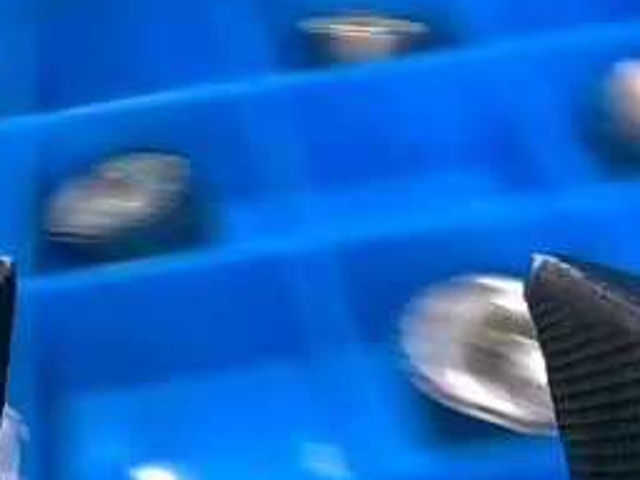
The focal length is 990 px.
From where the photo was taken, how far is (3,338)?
9.3 centimetres

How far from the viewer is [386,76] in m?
0.206

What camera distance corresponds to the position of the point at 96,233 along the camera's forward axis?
18.7cm

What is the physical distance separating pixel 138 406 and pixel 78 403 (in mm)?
11

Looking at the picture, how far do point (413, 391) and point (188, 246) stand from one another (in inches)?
1.99

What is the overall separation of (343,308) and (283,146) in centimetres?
4.7

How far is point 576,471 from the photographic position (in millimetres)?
102

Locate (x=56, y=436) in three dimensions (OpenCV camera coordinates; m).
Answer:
(-0.048, 0.036, 0.175)

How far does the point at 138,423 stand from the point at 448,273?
63mm

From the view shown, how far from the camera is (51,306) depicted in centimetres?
16.8

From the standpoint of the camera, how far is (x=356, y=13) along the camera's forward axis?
0.231 m

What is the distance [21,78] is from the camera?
0.222 metres

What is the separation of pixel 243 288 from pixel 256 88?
46mm

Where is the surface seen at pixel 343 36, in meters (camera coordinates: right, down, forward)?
(0.005, -0.046, 0.224)

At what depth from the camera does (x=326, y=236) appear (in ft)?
0.582

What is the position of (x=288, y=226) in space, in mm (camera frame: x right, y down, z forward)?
(-7, -3, 200)

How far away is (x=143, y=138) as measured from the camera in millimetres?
200
